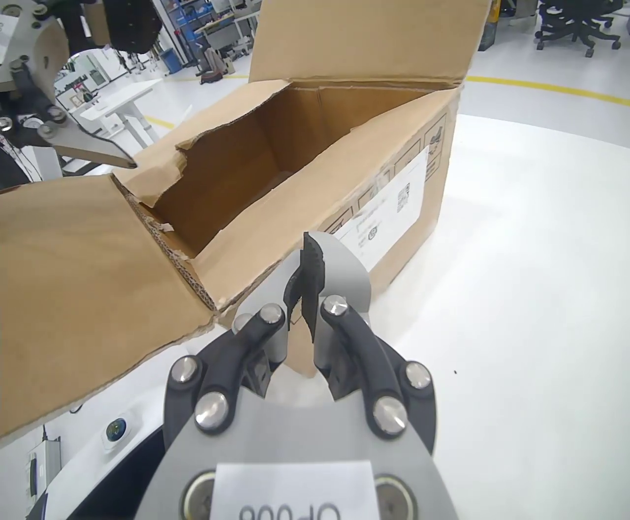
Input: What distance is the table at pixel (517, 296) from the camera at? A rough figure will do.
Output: 222 mm
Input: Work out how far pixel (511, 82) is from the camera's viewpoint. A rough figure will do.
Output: 1509 mm
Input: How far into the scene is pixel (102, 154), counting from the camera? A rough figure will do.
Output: 161 mm
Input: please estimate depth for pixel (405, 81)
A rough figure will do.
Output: 202 mm
